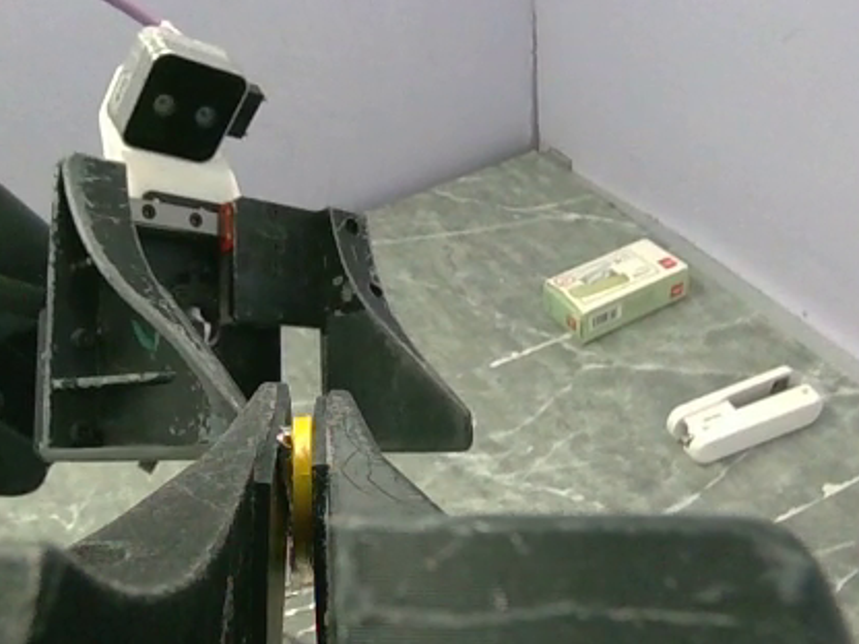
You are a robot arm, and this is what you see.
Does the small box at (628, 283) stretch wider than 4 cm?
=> Yep.
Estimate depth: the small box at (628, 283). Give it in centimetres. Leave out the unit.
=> 69
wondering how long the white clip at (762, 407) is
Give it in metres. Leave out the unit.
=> 0.10
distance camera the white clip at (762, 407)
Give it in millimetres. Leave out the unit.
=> 575
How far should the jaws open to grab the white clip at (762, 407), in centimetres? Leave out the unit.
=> 4
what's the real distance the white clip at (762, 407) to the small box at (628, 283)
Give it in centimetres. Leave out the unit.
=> 15
